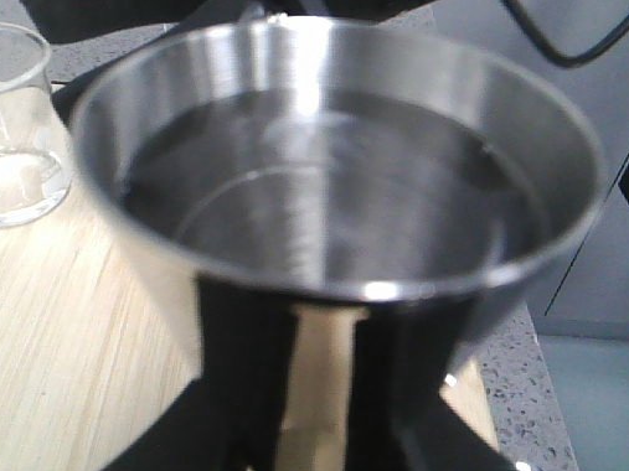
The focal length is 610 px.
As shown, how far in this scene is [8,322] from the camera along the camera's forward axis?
0.666ft

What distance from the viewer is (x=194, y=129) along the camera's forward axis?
9.4 centimetres

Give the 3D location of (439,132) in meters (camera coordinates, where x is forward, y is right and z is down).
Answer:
(0.101, 0.021, -0.017)

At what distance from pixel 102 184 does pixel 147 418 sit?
0.413 ft

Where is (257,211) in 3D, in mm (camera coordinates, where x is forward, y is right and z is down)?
(104, -10, -4)

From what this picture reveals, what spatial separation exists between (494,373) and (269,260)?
0.481ft

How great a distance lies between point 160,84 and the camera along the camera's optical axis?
87 mm

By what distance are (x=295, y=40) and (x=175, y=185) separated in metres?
0.03

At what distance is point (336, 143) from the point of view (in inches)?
4.09

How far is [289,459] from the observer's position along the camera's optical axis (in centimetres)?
7.6

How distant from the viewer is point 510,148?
94 millimetres

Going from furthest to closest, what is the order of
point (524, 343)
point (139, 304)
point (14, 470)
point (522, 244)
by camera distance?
1. point (524, 343)
2. point (139, 304)
3. point (14, 470)
4. point (522, 244)

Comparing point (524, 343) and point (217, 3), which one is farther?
point (524, 343)

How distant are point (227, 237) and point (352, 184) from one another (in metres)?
0.02

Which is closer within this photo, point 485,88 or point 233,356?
point 233,356

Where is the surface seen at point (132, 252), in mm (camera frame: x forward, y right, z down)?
(63, -19, 2)

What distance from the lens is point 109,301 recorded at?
0.697ft

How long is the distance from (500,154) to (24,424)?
0.15 meters

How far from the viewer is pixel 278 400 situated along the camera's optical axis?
6.6cm

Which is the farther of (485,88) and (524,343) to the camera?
(524,343)

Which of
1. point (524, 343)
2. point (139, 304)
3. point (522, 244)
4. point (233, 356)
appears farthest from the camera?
point (524, 343)

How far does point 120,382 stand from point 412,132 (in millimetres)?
133

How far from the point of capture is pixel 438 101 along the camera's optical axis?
0.326 feet
